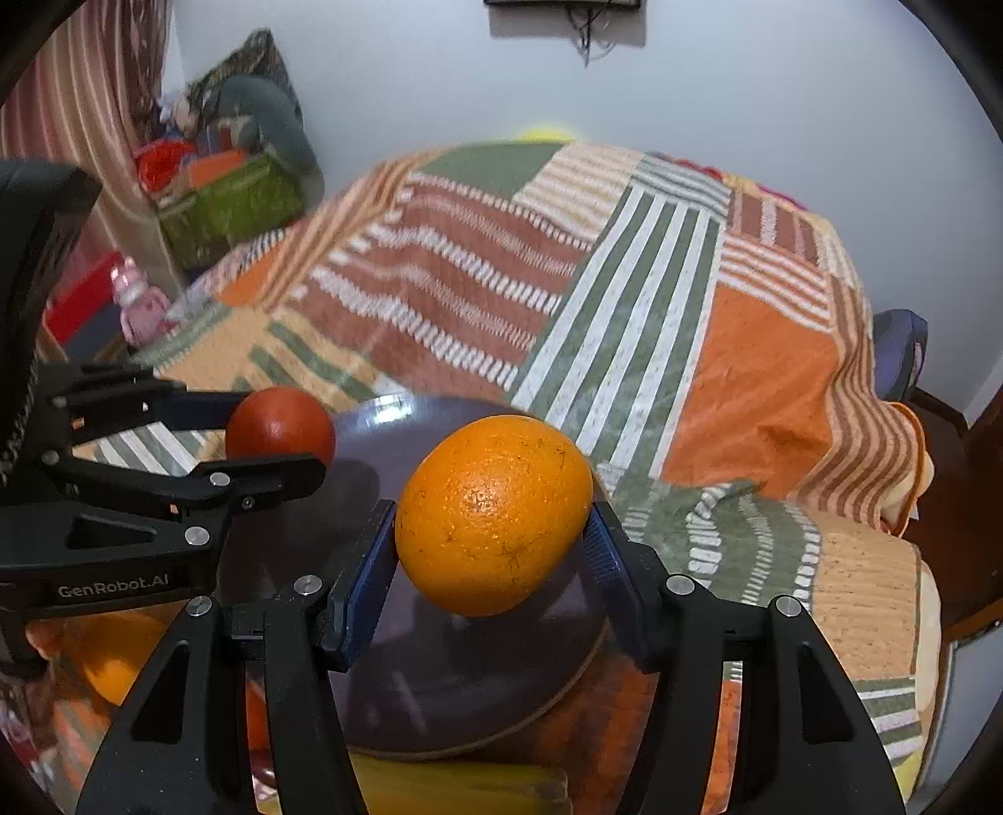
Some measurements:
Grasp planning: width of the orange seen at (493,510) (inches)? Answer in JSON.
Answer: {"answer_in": 2.3}
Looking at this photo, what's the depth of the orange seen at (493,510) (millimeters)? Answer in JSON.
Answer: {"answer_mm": 90}
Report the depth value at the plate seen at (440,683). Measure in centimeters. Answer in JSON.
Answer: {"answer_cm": 12.4}
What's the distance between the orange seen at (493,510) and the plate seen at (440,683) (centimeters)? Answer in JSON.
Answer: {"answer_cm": 9.1}
